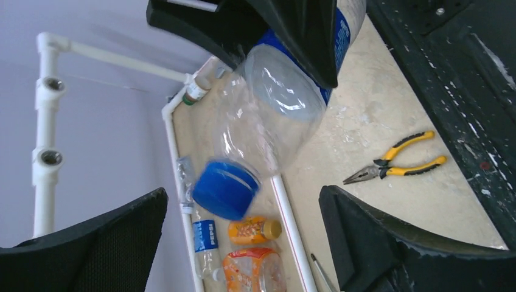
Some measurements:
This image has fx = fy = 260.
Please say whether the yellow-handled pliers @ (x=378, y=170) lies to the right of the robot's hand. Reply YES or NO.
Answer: YES
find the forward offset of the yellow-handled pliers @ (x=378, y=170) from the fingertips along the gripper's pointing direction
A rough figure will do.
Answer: 18cm
